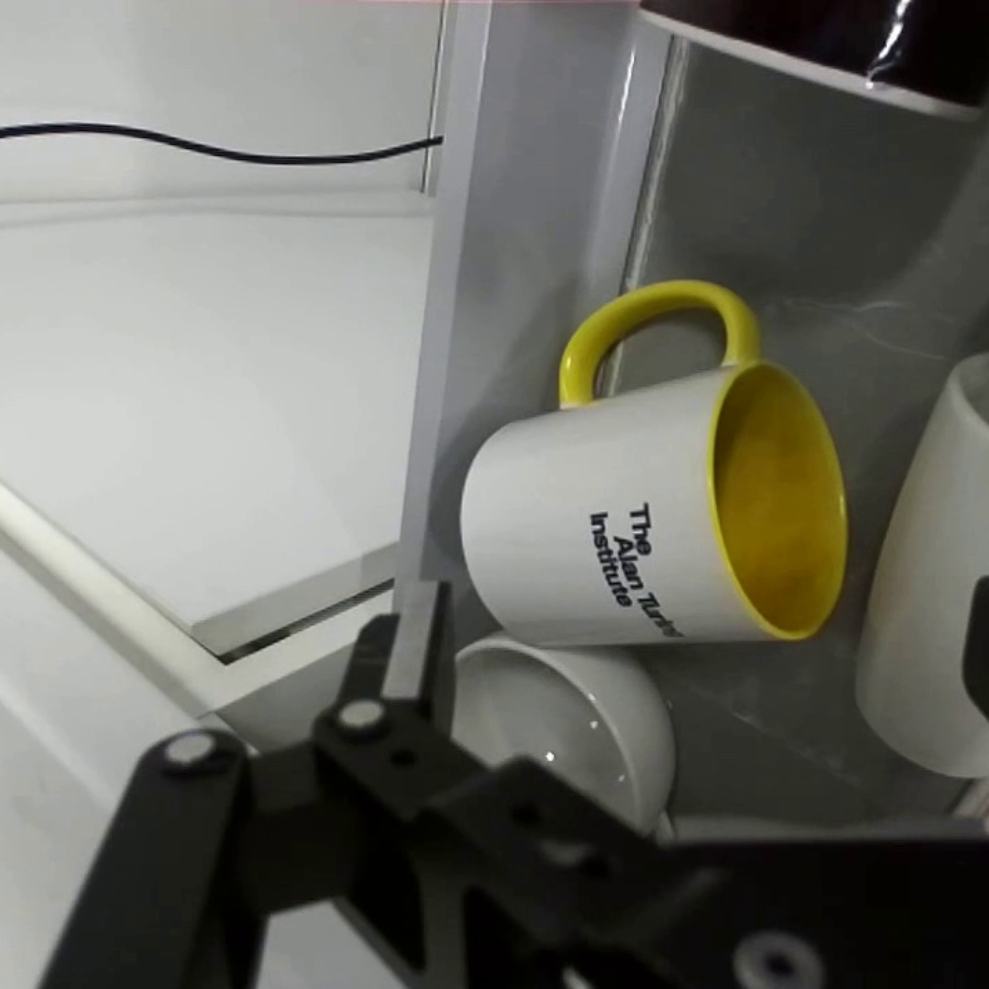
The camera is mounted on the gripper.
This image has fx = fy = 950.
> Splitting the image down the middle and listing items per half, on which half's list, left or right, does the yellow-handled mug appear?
right
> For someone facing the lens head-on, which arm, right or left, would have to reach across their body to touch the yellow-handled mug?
right
